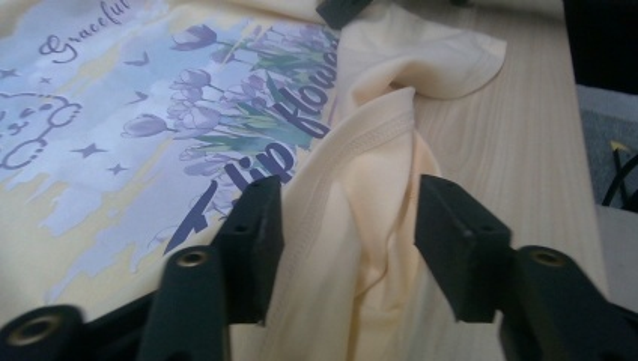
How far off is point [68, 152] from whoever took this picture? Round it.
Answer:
17 centimetres
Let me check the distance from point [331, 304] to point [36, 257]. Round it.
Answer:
12 centimetres
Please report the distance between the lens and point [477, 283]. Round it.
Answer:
7 centimetres
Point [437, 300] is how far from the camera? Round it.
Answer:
13 centimetres
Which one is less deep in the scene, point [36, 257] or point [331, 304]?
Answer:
point [331, 304]
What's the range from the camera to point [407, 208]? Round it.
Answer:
14 centimetres
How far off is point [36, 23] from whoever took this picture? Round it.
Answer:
22 centimetres
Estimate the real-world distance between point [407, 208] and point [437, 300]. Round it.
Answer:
4 centimetres
